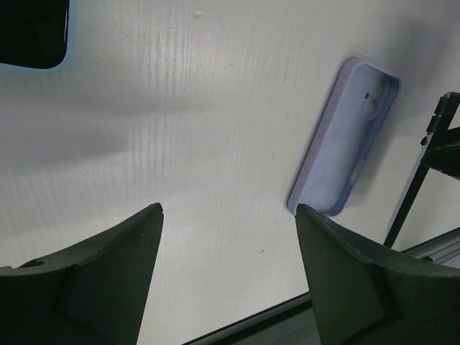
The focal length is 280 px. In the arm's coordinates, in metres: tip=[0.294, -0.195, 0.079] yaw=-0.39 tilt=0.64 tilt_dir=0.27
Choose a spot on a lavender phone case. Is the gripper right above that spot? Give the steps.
Lavender phone case: pixel (363, 96)
Spot straight below the gripper: (183, 163)
Gap right in the picture ≈ 0.172 m
Gap up in the picture ≈ 0.027 m
Picture right, in the arm's axes = (cos(yaw), sin(yaw)) = (cos(-0.39), sin(-0.39)) = (0.925, -0.380)
Picture up, in the arm's axes = (-sin(yaw), cos(yaw)) = (0.380, 0.925)
Move = gap right × picture right + gap up × picture up = 0.172 × (0.925, -0.380) + 0.027 × (0.380, 0.925) = (0.169, -0.040) m
Target = tip + move = (0.294, -0.195) + (0.169, -0.040) = (0.463, -0.235) m
Length of the move = √(0.169² + (-0.040)²) = 0.174 m
Lined up (within 0.02 m)? 0.174 ≥ 0.02, so no
